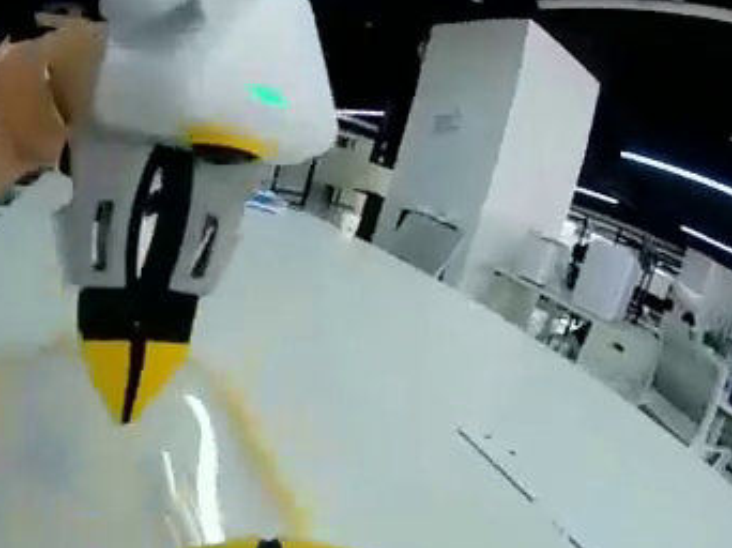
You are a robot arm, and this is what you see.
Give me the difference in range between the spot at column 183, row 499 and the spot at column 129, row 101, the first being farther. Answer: about 0.129 metres
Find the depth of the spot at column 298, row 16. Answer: about 0.115 metres
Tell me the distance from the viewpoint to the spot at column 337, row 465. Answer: about 0.334 metres
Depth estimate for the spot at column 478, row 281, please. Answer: about 3.084 metres
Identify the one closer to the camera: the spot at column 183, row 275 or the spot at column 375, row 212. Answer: the spot at column 183, row 275
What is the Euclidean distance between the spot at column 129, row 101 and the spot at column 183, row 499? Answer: about 0.234 metres
